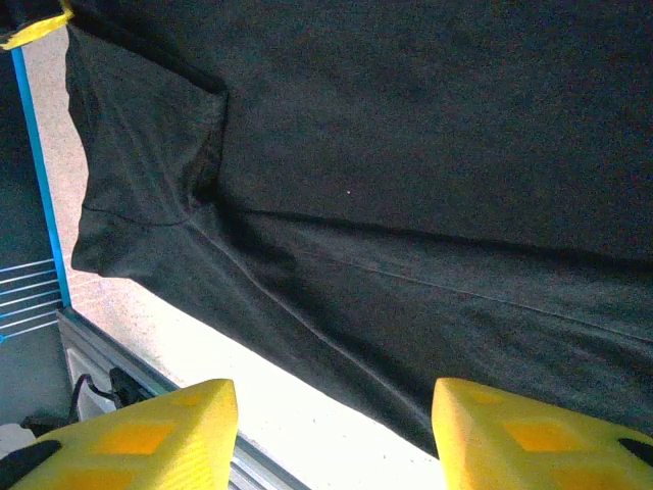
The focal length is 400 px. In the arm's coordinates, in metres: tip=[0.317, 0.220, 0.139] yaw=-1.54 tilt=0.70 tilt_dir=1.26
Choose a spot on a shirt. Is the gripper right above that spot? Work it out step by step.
Shirt: at (408, 152)
Going straight down, the gripper lands at: (497, 271)
Gap right in the picture ~ -0.048 m
Gap up in the picture ~ 0.055 m
Picture right, in the arm's axes = (cos(yaw), sin(yaw)) = (cos(-1.54), sin(-1.54)) = (0.031, -1.000)
Picture up, in the arm's axes = (-sin(yaw), cos(yaw)) = (1.000, 0.031)
Move = gap right * picture right + gap up * picture up = -0.048 * (0.031, -1.000) + 0.055 * (1.000, 0.031) = (0.054, 0.050) m
Goal = tip + move = (0.317, 0.220) + (0.054, 0.050) = (0.371, 0.270) m
Distance to move = sqrt(0.054**2 + 0.050**2) = 0.074 m
Lined up (within 0.02 m)? 0.074 >= 0.02, so no
